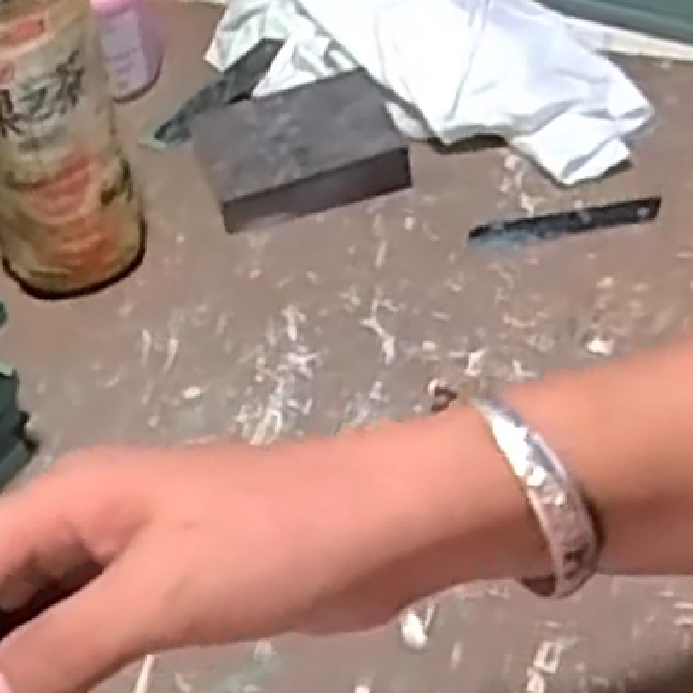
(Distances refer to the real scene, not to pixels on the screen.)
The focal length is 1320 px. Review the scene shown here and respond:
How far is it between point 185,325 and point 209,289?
0.082ft

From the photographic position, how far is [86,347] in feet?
2.02

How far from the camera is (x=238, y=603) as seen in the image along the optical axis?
1.005 ft

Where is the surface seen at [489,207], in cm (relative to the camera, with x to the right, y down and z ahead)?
(7.2, -7.1, 67.1)

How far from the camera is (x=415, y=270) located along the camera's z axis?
642 millimetres

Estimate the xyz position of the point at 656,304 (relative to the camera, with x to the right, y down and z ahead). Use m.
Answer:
(0.144, -0.020, 0.619)

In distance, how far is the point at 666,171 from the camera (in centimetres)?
67.7

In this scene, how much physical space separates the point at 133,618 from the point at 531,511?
0.10 metres

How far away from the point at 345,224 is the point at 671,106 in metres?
0.19

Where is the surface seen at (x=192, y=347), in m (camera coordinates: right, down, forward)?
(-0.072, 0.000, 0.615)

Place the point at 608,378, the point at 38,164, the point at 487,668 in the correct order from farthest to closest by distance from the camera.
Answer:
the point at 38,164 → the point at 487,668 → the point at 608,378

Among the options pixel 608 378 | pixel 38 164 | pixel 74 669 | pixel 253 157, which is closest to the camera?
pixel 74 669

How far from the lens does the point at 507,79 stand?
0.69 metres

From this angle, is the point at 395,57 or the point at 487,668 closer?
the point at 487,668

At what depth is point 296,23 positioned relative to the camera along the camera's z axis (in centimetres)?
74.5

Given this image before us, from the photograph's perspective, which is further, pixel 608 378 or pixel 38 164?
pixel 38 164

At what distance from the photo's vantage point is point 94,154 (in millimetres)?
596

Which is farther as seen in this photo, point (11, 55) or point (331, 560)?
point (11, 55)

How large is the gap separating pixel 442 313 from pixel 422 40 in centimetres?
17.3

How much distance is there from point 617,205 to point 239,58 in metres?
0.24

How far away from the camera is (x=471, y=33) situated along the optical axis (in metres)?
0.71

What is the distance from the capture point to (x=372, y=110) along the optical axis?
2.265 ft

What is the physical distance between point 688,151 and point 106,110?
30.1cm
